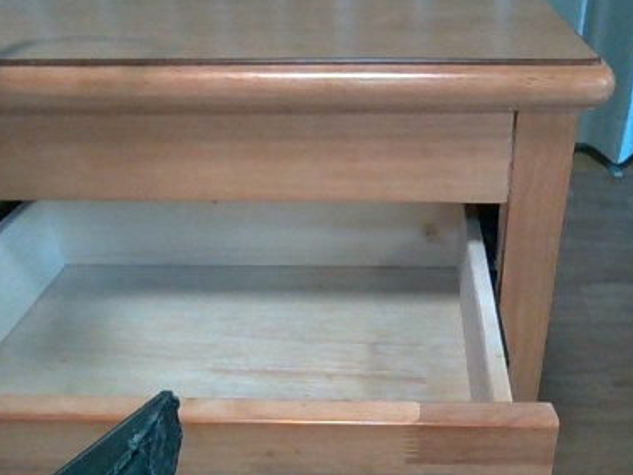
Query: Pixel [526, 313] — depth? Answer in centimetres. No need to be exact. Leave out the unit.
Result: 45
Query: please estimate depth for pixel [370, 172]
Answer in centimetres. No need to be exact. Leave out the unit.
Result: 41
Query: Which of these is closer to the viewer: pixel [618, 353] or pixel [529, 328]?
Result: pixel [529, 328]
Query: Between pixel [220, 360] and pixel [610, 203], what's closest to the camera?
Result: pixel [220, 360]
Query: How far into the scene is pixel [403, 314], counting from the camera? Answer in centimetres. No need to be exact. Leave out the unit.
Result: 49
